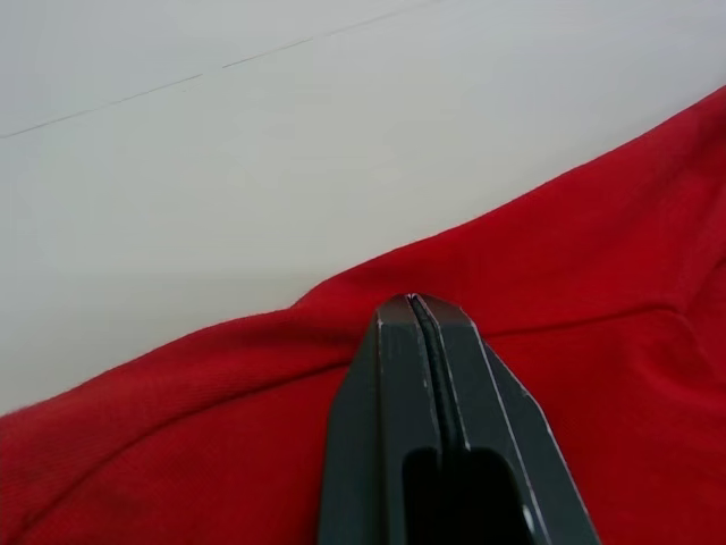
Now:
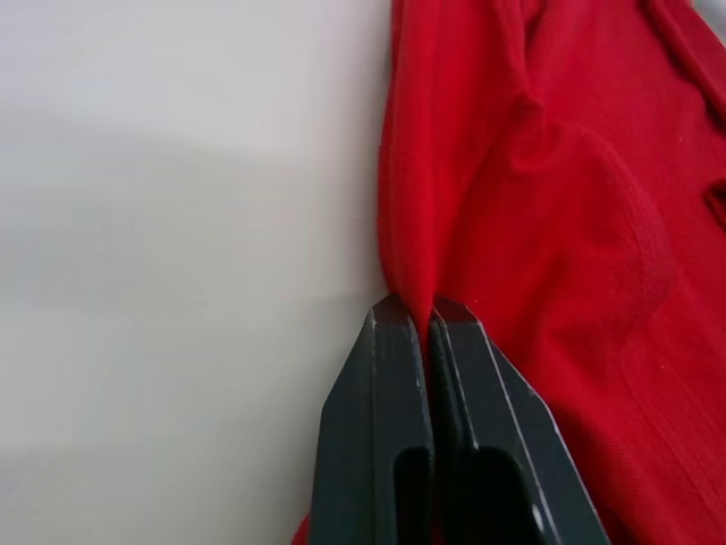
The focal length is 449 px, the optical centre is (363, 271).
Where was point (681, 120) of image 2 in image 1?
out of view
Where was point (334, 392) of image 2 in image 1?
on the gripper
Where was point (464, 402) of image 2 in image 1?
on the gripper
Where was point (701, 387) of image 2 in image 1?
out of view
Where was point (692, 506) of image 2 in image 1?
out of view
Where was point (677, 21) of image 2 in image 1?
out of view
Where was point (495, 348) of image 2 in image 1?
on the gripper
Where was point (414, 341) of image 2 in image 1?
on the gripper
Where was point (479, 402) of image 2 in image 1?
on the gripper
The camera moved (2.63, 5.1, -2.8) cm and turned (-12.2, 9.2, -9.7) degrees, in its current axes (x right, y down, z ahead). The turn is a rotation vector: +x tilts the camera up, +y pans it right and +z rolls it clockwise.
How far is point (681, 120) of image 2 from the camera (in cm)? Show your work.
Same point in image 1: out of view, so can't triangulate
Depth by eye: about 17.9 cm
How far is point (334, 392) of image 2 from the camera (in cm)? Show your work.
Same point in image 1: it moves with the camera, so can't triangulate
Depth by eye: about 6.5 cm
